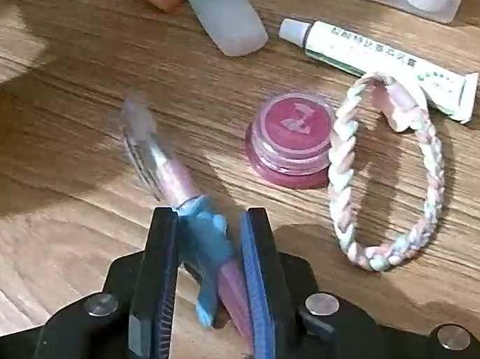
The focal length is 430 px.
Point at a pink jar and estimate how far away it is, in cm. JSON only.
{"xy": [292, 137], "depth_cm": 13.6}
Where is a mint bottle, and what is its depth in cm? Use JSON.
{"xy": [224, 1], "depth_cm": 18.4}
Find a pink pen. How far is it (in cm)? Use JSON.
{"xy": [171, 174], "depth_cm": 13.6}
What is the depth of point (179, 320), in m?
0.116
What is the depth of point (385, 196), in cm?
13.4
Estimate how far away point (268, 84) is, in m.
0.170
